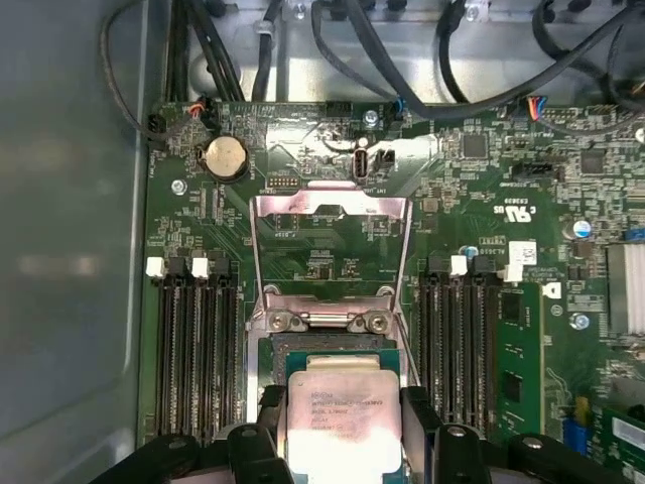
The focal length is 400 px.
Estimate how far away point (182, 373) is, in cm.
18.8
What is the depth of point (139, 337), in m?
0.191
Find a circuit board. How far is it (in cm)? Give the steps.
Location: (507, 194)
Endpoints: (164, 273), (607, 273)
Span in the image = 607 - 164 = 443 px
True span ≈ 20.9 cm
Depth = focal length * true span / span in the image = 400 * 20.9 / 443 = 18.9 cm
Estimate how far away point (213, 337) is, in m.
0.189
